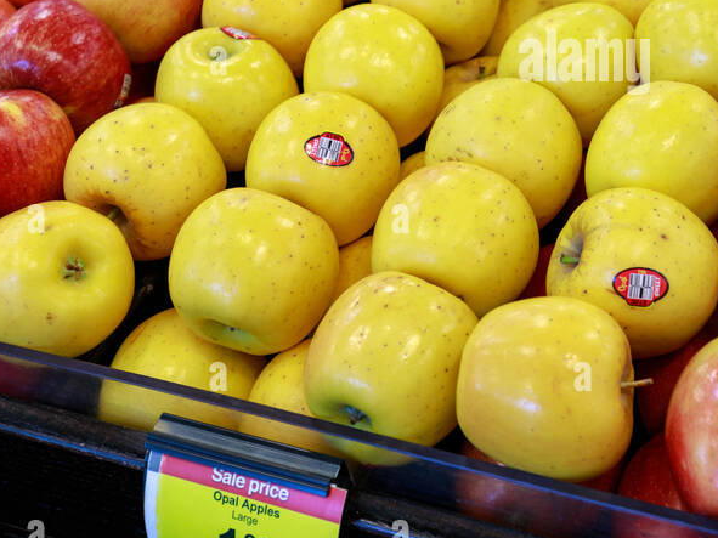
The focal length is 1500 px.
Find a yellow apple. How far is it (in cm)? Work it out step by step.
Pixel: (389, 362)
Endpoints: (352, 459), (419, 278)
Size in pixels = sqrt((419 - 352)**2 + (459 - 278)**2) = 193 px
True size ~ 8.1 cm
Depth = focal length * true size / size in pixels = 1500 * 8.1 / 193 = 63.0 cm
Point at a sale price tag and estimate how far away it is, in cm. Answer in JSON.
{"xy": [242, 507], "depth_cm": 58.6}
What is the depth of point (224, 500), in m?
0.59
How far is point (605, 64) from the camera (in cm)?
76.7
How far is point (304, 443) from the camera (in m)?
0.59
